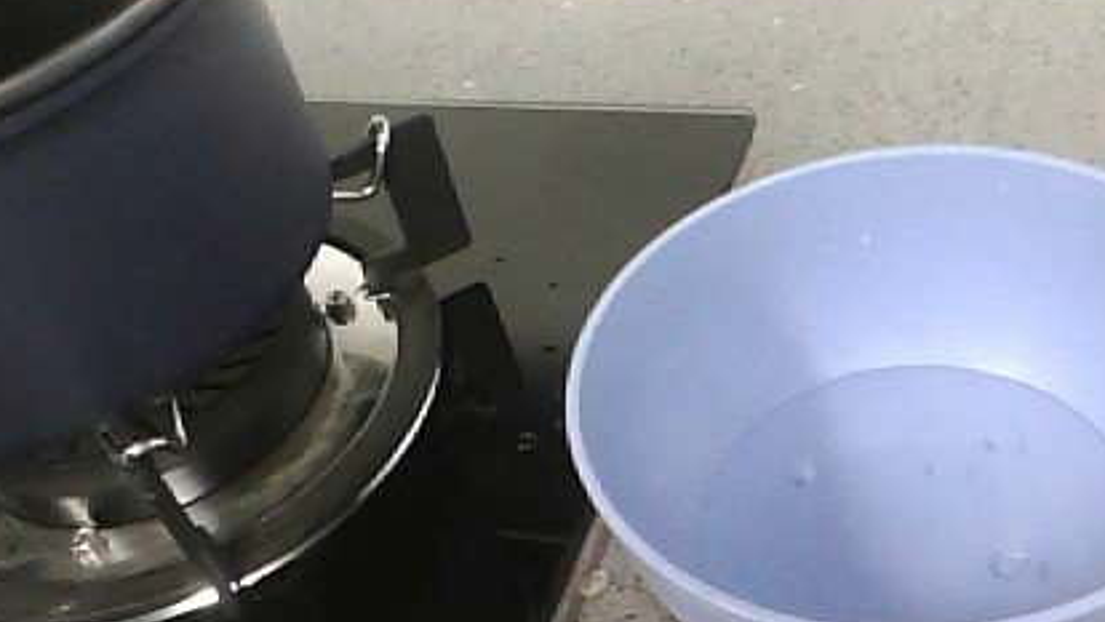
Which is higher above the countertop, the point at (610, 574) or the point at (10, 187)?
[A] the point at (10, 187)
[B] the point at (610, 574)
A
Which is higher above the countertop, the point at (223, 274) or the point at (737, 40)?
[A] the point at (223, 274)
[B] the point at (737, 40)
A
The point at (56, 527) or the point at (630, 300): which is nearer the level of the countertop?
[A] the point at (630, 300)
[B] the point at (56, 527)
B
